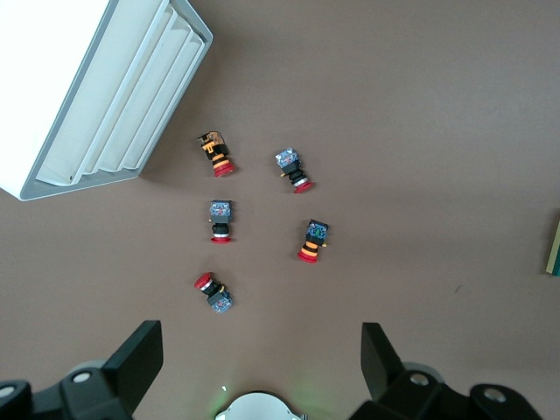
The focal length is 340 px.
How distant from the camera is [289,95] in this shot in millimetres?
595

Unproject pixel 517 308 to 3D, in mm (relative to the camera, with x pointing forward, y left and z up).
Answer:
(665, -465, -187)

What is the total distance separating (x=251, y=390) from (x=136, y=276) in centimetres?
33.8

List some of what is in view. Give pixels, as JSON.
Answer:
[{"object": "load switch", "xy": [555, 249]}]

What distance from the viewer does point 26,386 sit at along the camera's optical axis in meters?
0.102

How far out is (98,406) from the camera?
3.48 inches

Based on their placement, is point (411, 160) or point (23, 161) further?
point (411, 160)

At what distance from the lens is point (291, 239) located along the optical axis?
0.648 meters

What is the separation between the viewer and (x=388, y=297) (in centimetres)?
66.7

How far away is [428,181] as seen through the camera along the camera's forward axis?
620 millimetres

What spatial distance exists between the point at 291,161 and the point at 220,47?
9.11 inches

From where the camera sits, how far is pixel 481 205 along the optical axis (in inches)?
24.65

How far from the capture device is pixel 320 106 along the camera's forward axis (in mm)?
598

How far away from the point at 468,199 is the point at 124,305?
70.1cm

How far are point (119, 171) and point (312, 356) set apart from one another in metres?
0.513

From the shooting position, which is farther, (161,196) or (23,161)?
(161,196)

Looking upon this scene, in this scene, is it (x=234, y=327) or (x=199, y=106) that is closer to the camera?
(x=199, y=106)

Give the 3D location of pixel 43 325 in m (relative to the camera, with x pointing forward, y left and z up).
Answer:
(0.697, 0.497, -0.231)
